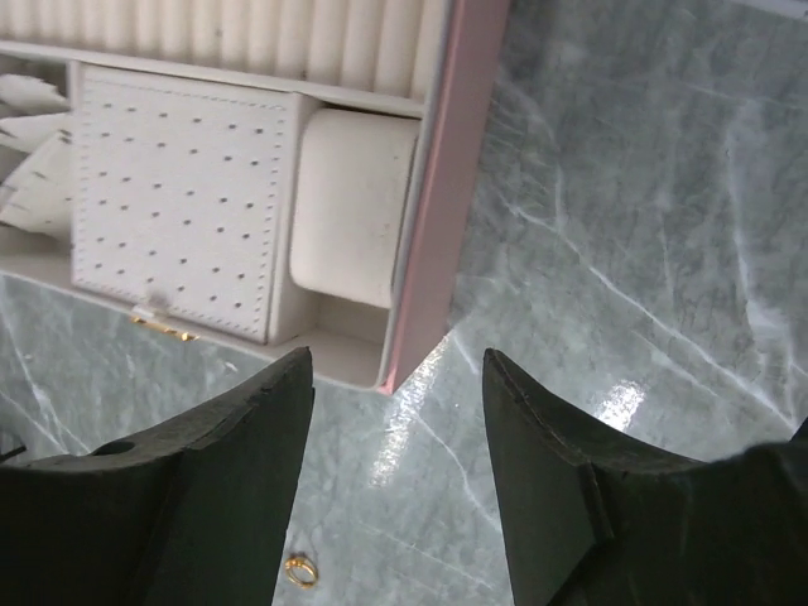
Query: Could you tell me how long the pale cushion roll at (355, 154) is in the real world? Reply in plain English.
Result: Measured along its longest side, the pale cushion roll at (355, 154) is about 6.9 centimeters.
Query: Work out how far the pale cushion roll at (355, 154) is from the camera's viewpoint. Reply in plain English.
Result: From the lens, the pale cushion roll at (355, 154) is about 17.8 centimeters away.
